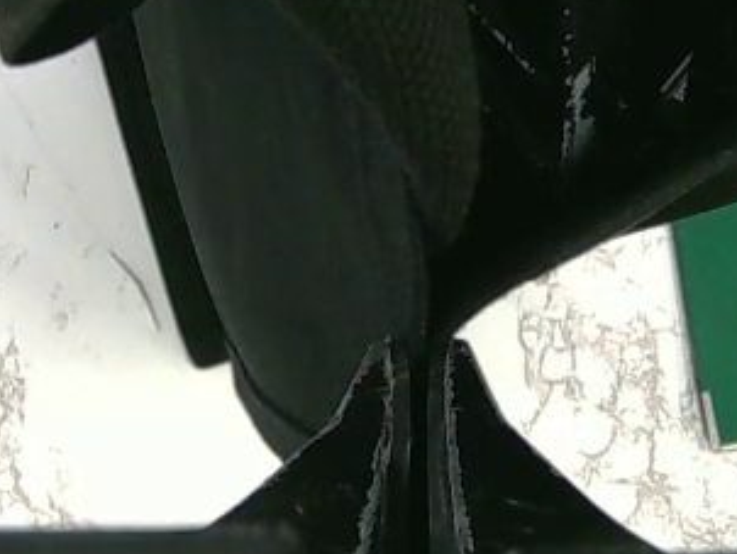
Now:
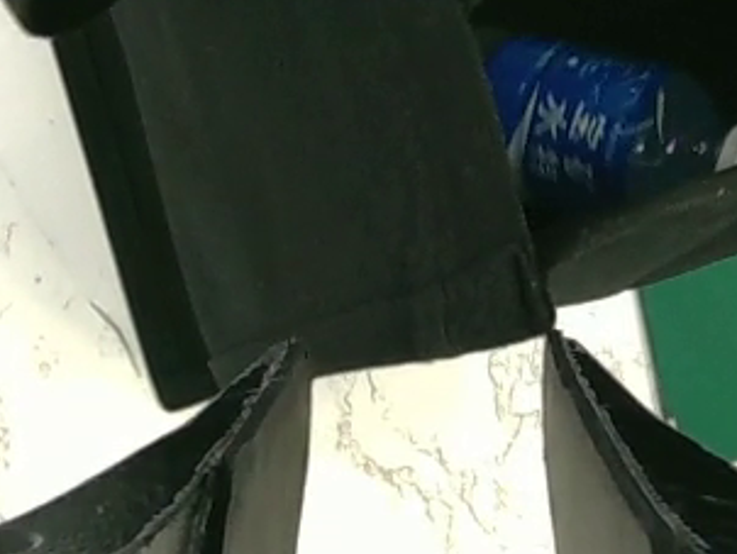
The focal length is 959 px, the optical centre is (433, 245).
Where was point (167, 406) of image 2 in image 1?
[197, 363]
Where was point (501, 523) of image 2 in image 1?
hidden
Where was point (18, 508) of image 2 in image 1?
[32, 461]
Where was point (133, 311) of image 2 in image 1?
[154, 261]
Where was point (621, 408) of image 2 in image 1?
on the gripper
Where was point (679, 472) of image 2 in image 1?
on the gripper
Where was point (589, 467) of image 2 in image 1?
on the gripper
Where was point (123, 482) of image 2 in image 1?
on the gripper
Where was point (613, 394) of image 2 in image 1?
on the gripper
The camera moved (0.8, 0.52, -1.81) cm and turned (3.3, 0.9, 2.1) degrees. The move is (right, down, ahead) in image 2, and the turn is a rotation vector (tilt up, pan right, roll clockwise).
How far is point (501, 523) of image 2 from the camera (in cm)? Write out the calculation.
Match in image 1: hidden, so can't triangulate
Depth by eye: about 43.3 cm
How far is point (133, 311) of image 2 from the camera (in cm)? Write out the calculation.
Match in image 1: (154, 261)
Lens distortion: small
Without the rotation = (154, 261) rotated by (-3.3, -0.9, -2.1) degrees = (139, 327)
Shift in y = 327 - 311 = 16 px
Pixels from centre = 327 - 245 = 82 px
Depth = (focal length * move down - pixels from centre * move ahead) / shift = (959 * 0.52 - 82 * (-1.81)) / 16 = (498.68 - (-148.42)) / 16 = 647.1 / 16 = 40.4 cm
